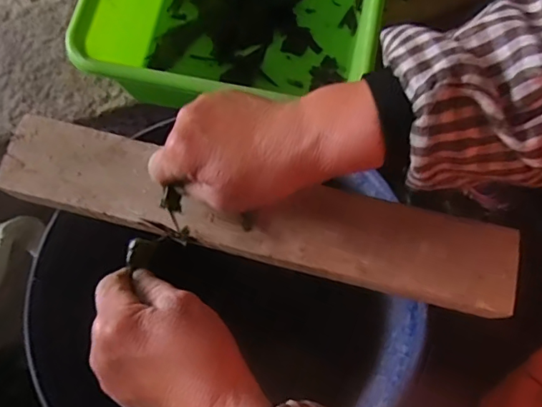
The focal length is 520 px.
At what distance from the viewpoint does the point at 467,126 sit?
0.255 meters

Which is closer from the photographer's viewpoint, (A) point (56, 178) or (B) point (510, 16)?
(B) point (510, 16)

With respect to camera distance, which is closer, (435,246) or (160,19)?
(435,246)

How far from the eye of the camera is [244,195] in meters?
0.300

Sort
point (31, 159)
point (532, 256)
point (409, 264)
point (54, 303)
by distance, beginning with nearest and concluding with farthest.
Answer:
1. point (409, 264)
2. point (31, 159)
3. point (54, 303)
4. point (532, 256)

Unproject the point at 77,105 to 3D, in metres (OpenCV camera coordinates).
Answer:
(-0.226, -0.114, 0.617)

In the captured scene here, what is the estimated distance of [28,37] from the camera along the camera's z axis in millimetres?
649

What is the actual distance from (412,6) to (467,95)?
446 millimetres

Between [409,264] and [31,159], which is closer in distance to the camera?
[409,264]

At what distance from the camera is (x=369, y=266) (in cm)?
35.1

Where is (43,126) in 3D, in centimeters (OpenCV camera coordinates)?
(-16.9, -5.7, 39.4)

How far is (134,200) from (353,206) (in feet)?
0.509

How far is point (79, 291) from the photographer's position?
53.2 cm

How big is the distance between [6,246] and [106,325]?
1.318 ft

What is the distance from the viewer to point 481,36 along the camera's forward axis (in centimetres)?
25.9

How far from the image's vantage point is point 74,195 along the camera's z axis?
380 millimetres

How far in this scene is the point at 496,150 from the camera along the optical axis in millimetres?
264

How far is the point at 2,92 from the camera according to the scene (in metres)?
0.625

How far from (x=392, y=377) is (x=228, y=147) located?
242 mm

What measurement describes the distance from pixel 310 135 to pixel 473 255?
15.0 cm

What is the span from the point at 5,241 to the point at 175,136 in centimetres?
41.1

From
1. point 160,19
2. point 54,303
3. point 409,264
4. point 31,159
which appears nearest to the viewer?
point 409,264

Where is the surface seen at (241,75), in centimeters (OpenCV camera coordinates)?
(-3.4, -15.0, 61.0)
